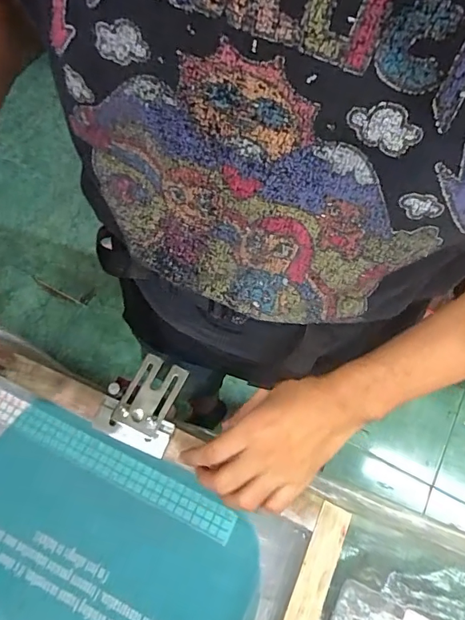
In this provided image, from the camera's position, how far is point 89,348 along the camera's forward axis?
151.3 centimetres

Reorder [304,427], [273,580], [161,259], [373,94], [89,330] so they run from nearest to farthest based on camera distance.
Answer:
1. [373,94]
2. [161,259]
3. [304,427]
4. [273,580]
5. [89,330]

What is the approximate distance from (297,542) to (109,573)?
189 millimetres

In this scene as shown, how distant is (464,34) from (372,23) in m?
0.029

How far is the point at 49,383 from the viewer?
1.645ft

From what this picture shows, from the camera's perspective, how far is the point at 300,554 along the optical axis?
17.59 inches

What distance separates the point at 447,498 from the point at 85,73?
4.626ft

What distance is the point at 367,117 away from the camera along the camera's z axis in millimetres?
176

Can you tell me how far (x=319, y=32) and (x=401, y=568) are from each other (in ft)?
1.513

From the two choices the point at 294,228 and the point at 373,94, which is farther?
the point at 294,228

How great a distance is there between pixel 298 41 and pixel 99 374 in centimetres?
140.0

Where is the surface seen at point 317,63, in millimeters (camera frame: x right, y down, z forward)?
(32, -93, 170)

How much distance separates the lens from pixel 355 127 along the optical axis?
0.182m

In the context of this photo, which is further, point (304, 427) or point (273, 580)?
point (273, 580)

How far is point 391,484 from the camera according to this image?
1299mm

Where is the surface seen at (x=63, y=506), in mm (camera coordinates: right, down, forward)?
(-179, 208, 477)

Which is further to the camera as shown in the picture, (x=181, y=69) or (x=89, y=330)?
(x=89, y=330)

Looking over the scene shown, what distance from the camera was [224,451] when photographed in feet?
1.267

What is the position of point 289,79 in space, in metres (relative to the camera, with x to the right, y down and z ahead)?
(0.023, -0.092, 0.180)

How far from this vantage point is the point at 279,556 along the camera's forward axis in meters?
0.445

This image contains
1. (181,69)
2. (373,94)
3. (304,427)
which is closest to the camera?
(373,94)

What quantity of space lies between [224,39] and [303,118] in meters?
0.044

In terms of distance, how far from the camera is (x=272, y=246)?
0.841 ft
